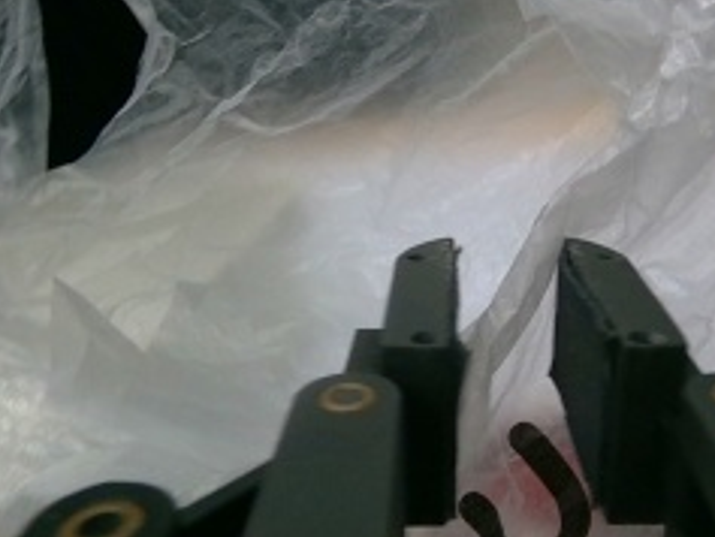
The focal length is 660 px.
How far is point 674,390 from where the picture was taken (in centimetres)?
7.3

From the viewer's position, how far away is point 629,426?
0.244 ft

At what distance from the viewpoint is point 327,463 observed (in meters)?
0.062

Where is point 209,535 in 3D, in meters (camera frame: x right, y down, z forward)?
(-0.013, 0.025, 0.064)

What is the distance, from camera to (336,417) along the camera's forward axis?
0.069 metres

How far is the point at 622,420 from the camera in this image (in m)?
0.074

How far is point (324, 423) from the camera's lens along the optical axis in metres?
0.068

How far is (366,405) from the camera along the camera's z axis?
0.233 feet

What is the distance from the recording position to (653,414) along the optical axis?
0.241 feet

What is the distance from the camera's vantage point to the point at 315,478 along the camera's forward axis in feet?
0.196
